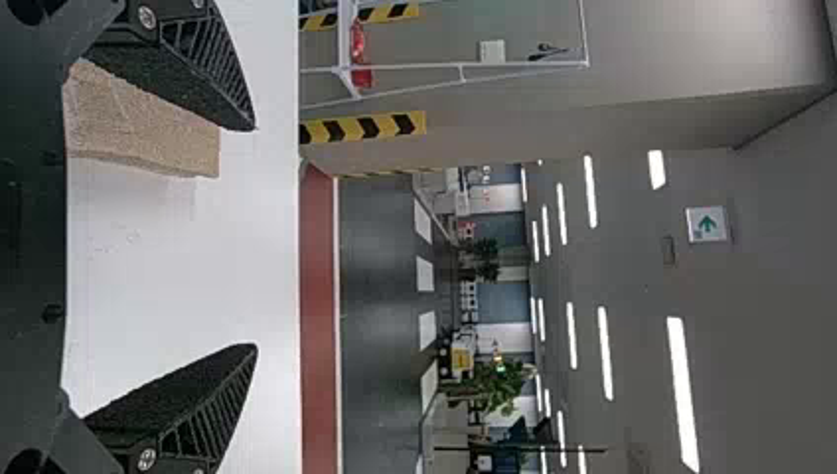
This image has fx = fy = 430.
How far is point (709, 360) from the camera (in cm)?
323.7
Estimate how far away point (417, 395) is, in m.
5.998
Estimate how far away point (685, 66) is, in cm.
205.6
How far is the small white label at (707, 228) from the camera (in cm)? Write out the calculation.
True size ≈ 22.5 cm
Edges: (706, 209), (708, 242)
Apparent size = √((708 - 706)² + (242 - 209)²) = 33 px
Distance from the camera = focal length · true size / apparent size = 430 · 22.5 / 33 = 293.2 cm
